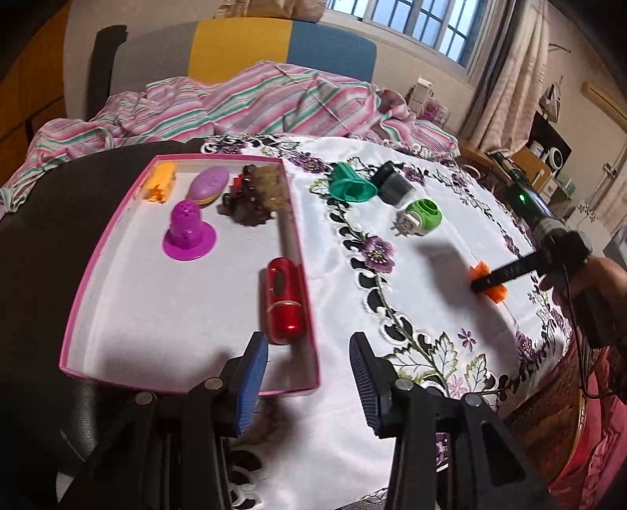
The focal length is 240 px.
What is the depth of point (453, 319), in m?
0.237
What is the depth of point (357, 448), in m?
0.141
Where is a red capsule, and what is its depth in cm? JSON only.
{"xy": [284, 300], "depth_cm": 17.6}
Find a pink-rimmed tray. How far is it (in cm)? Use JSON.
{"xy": [188, 381], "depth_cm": 14.5}
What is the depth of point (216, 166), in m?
0.300
